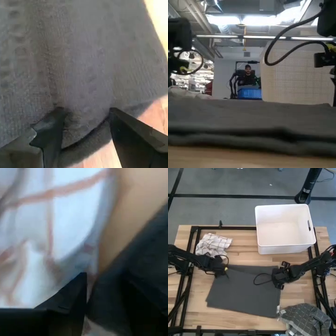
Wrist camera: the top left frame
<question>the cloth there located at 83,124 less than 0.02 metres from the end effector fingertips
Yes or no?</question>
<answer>Yes.</answer>
